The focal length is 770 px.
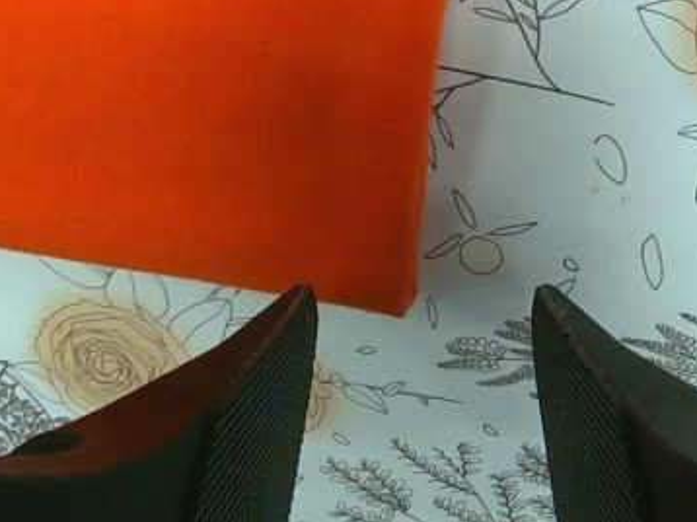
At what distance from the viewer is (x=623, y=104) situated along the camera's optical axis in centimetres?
13.4

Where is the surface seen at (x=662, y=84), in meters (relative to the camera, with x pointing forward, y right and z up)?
(0.131, 0.056, 0.032)

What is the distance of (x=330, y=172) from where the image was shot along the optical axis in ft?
0.503

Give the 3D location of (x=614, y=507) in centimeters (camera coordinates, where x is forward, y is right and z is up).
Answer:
(8.2, 2.9, -2.7)

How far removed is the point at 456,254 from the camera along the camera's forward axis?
0.159 metres

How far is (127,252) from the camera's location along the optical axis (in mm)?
173

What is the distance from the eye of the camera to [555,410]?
119 mm

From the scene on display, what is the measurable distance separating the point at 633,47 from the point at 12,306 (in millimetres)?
154

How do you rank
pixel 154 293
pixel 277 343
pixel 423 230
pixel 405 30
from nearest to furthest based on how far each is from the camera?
pixel 277 343 < pixel 405 30 < pixel 423 230 < pixel 154 293

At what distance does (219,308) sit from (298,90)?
0.193ft

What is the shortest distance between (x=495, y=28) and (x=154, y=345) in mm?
111

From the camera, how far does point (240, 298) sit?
0.178 metres

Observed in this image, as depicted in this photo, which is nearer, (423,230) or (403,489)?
(423,230)

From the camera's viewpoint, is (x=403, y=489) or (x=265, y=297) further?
(x=403, y=489)

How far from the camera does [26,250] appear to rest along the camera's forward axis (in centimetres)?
17.8

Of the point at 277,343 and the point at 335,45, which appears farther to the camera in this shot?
the point at 335,45

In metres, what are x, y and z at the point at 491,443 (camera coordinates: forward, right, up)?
(0.185, 0.035, -0.044)

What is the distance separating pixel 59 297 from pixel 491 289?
4.01 inches

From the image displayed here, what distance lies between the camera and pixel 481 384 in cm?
17.6

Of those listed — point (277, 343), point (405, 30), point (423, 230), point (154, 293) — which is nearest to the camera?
point (277, 343)

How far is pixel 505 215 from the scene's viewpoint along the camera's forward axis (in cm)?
15.2

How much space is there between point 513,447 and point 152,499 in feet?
0.432

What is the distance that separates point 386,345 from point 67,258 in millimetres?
74
